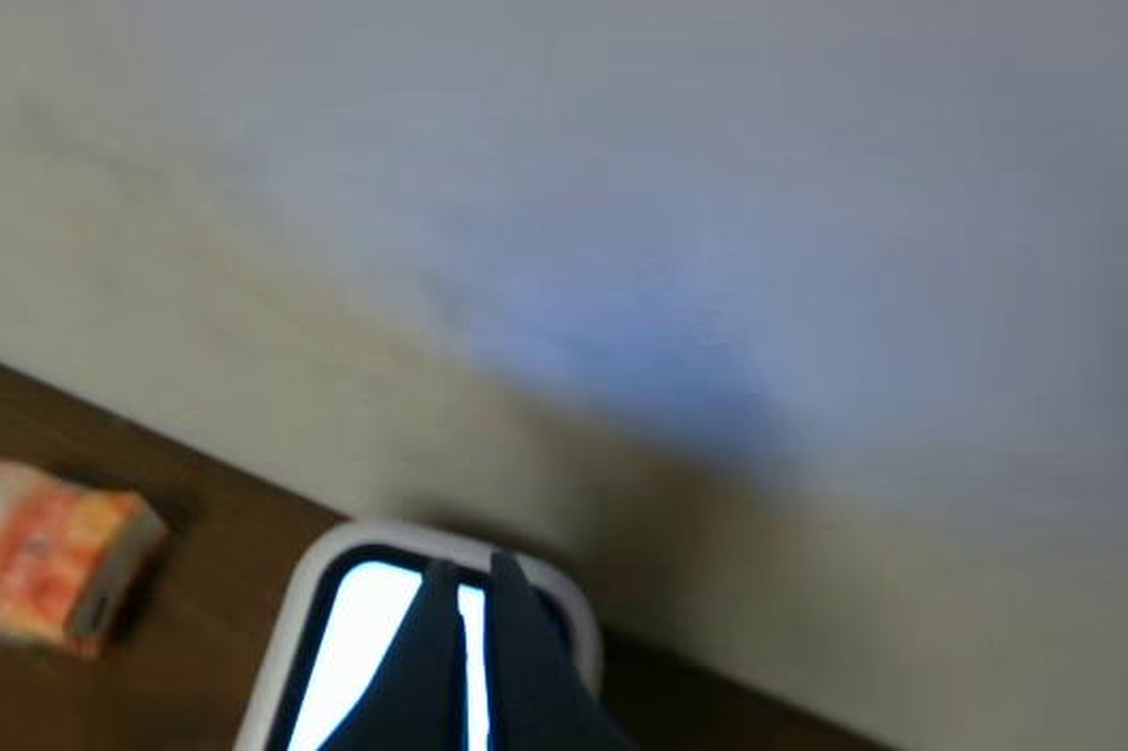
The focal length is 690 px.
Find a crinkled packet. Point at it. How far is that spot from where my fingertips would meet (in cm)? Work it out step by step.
Where the fingertips would meet: pixel (462, 618), depth ≈ 9.5 cm
Crinkled packet: pixel (18, 566), depth ≈ 23.0 cm
Ahead = object depth - fingertip depth = 23.0 - 9.5 = 13.5 cm
Right of the fingertips ≈ -15.0 cm
Down from the fingertips ≈ 3.3 cm
Straight-line distance = √(ahead² + right² + down²) = √(13.5² + (-15.0)² + 3.3²) = 20.4 cm
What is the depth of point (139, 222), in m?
0.217
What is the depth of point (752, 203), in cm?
14.6
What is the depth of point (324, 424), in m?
0.256
